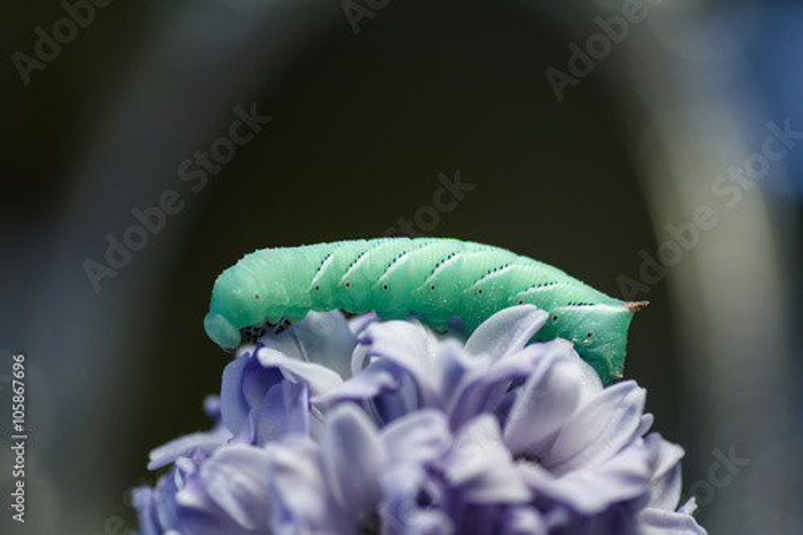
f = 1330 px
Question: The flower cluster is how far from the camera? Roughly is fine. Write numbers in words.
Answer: Seventeen centimetres.

